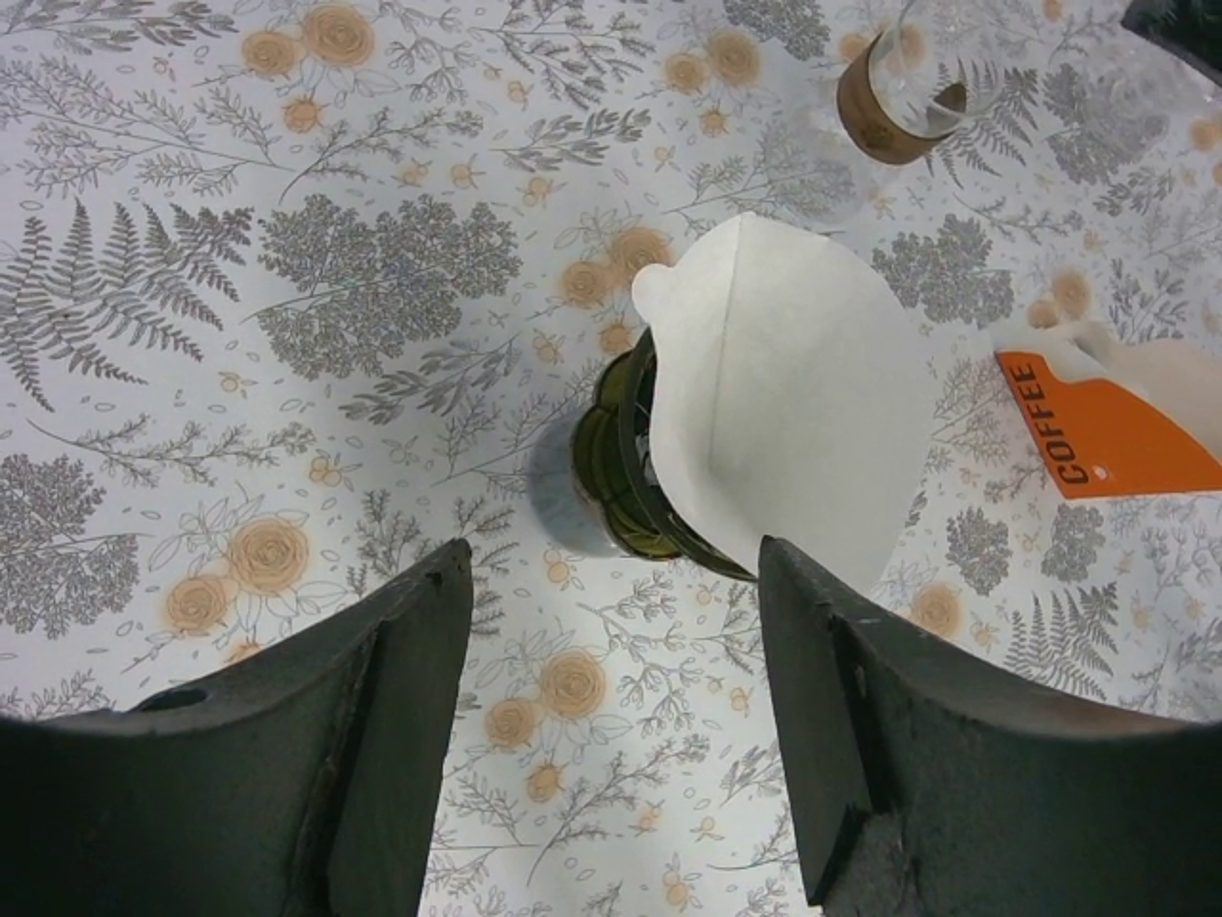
Input: From this photo, how wide is the white paper coffee filter near (x=791, y=421)? Report lengths in centimetres. Reply in plain English.
Output: That'd be about 8 centimeters.
Input: i need the depth for the white paper coffee filter near (x=791, y=421)
Report lengths in centimetres. Reply in plain English.
Output: Roughly 23 centimeters.
Input: Give me the depth of the orange carton. Report lengths in centimetres. Reply in plain English.
Output: The camera is 48 centimeters from the orange carton.
Input: how far is it the white paper coffee filter near (x=791, y=421) to the orange carton near (x=1121, y=419)
Report lengths in centimetres. Reply in plain English.
Output: I'd say 37 centimeters.
